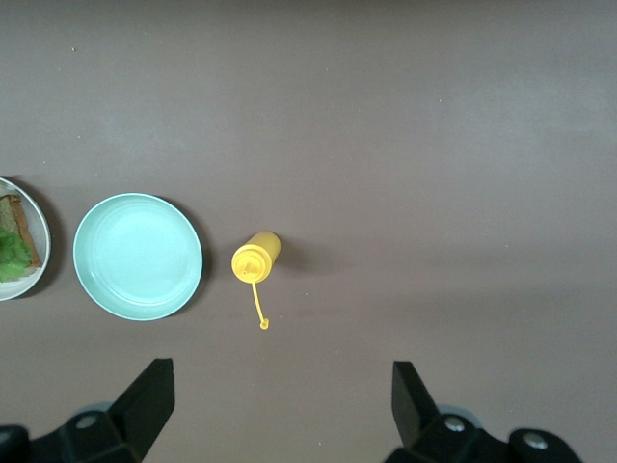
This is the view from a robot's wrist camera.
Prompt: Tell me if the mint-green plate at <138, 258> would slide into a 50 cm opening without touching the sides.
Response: Yes.

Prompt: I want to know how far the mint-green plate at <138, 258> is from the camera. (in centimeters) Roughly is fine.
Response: 58 cm.

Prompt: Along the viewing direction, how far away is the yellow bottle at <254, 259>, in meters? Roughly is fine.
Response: 0.43 m.

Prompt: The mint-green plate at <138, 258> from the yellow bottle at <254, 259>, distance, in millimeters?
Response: 255 mm.

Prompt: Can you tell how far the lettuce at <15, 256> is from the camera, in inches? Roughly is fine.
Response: 22 in.

